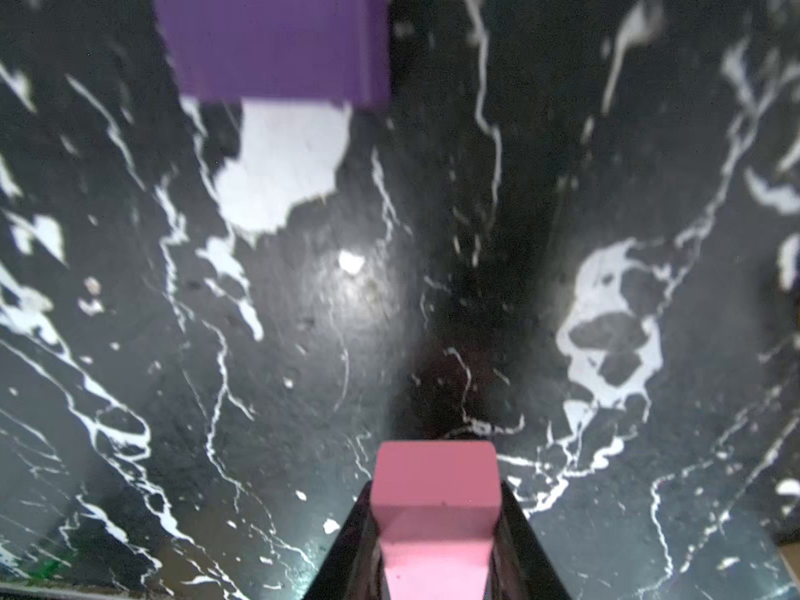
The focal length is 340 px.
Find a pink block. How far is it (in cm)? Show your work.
Position in the image: (436, 492)
Edges: (376, 520), (497, 520)
Size in the image = 497 - 376 = 121 px
True size: about 2.7 cm
Distance = focal length * true size / size in the image = 340 * 2.7 / 121 = 7.6 cm
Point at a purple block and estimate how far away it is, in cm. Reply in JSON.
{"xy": [246, 48], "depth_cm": 4.6}
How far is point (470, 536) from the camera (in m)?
0.076
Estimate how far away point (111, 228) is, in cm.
7.8
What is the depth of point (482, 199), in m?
0.067
